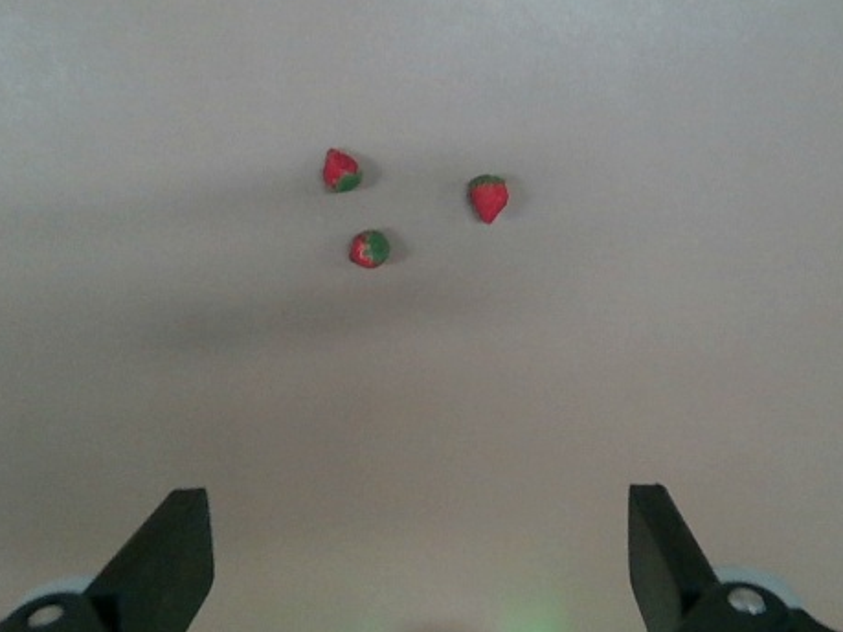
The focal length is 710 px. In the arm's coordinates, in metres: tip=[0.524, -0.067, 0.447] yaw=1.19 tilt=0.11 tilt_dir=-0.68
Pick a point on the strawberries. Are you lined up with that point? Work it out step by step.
Strawberries: pixel (368, 250)
Going straight down, the gripper lands at: (467, 189)
Offset right in the image ~ -0.084 m
Offset up in the image ~ -0.049 m
Image right, in the arm's axes = (cos(yaw), sin(yaw)) = (cos(1.19), sin(1.19)) = (0.372, 0.928)
Image up, in the arm's axes = (-sin(yaw), cos(yaw)) = (-0.928, 0.372)
Move = offset right * image right + offset up * image up = -0.084 * (0.372, 0.928) + (-0.049) * (-0.928, 0.372) = (0.014, -0.096) m
Target = tip + move = (0.524, -0.067) + (0.014, -0.096) = (0.538, -0.163) m
Distance to move = sqrt(0.014**2 + (-0.096)**2) = 0.097 m
Lined up (within 0.02 m)? 0.097 >= 0.02, so no
